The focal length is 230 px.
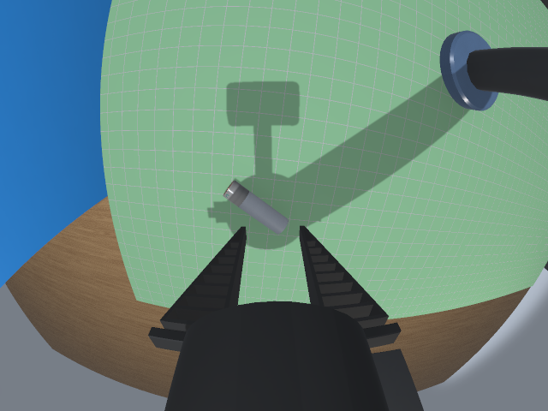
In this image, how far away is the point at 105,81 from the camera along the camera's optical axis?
167 mm

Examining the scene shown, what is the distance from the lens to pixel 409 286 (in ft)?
0.927

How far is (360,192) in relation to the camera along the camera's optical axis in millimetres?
221

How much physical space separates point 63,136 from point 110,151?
40.9 cm

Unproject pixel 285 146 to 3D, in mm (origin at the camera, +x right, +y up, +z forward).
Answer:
(10, 53, 203)

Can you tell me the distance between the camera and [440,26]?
14.2cm

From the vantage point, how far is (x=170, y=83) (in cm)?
17.5

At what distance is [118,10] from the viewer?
0.135 metres

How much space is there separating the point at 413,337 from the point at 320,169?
9.016ft

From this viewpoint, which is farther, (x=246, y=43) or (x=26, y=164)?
(x=26, y=164)

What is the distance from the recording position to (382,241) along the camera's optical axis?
0.247 m

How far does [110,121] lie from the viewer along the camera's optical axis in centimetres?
18.5

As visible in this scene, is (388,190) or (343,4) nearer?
(343,4)

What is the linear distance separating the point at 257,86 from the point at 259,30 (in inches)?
2.06

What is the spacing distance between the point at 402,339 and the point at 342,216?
258.8 cm

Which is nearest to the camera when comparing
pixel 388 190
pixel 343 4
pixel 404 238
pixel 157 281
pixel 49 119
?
pixel 343 4

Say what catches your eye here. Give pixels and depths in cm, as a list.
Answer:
- battery (255,207): 20.8 cm

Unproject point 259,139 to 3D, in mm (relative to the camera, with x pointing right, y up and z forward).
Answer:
(-13, 59, 200)
